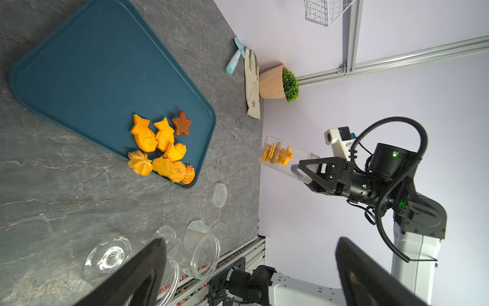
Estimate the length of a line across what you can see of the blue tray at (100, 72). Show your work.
True size: about 21.5 cm
Opposite edges: (94, 143), (152, 31)
Apparent size = sqrt((152 - 94)^2 + (143 - 31)^2) = 126 px
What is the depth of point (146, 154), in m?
0.295
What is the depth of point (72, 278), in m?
0.223
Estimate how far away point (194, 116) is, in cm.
42.2
